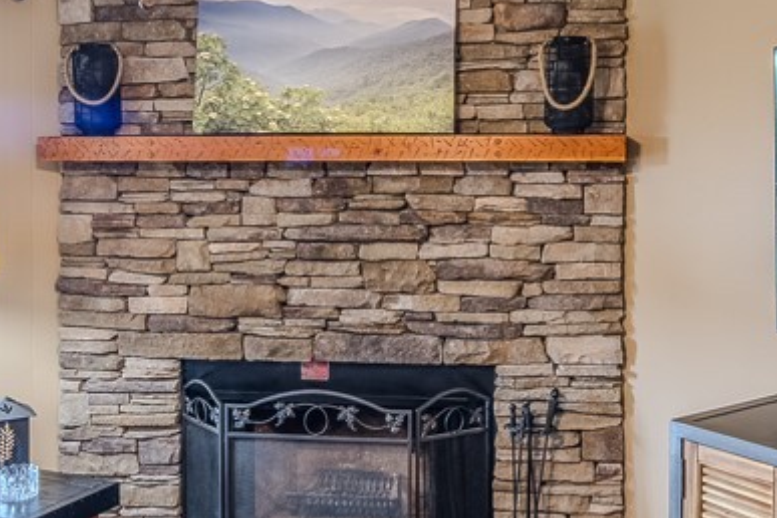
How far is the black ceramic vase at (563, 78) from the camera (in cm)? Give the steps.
Endpoints: (567, 34), (567, 134)
Real size ≈ 33.8 cm
Apparent size = 134 − 34 = 100 px
Focal length ≈ 1040 px
Distance from the camera = focal length × real size / apparent size = 1040 × 33.8 / 100 = 351.5 cm
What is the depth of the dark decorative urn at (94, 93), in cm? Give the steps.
Endpoints: (94, 39), (94, 135)
Real size ≈ 35.1 cm
Apparent size = 135 − 39 = 96 px
Distance from the camera = focal length × real size / apparent size = 1040 × 35.1 / 96 = 380.2 cm
